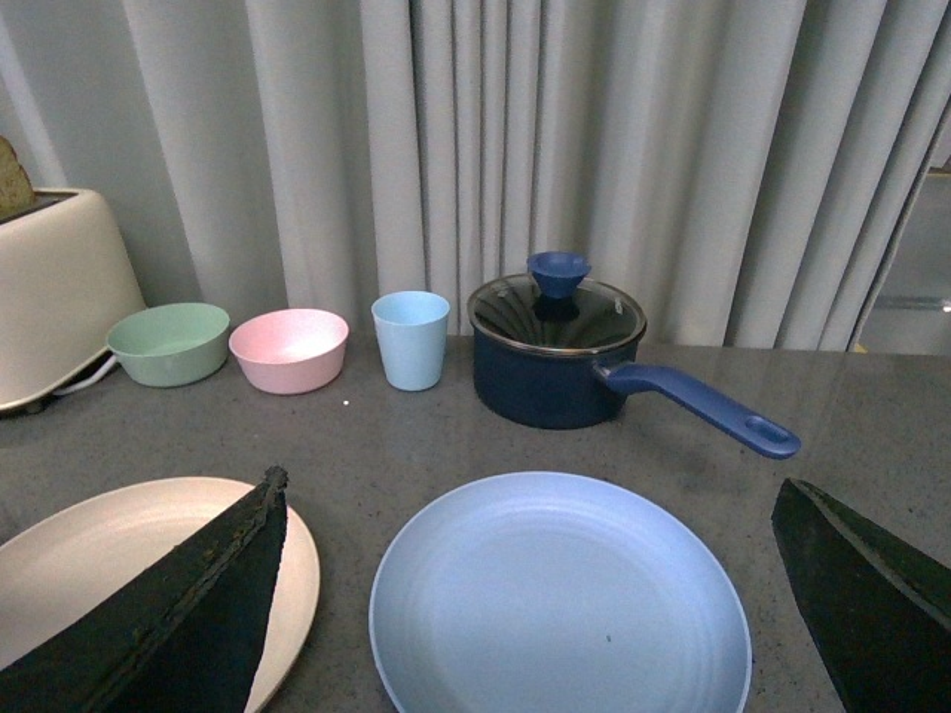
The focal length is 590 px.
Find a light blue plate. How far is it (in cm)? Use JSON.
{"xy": [557, 602], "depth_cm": 38.3}
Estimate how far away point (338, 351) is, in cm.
61.2
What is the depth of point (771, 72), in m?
0.527
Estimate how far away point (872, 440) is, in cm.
54.8
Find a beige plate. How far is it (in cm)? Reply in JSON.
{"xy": [89, 571], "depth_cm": 39.1}
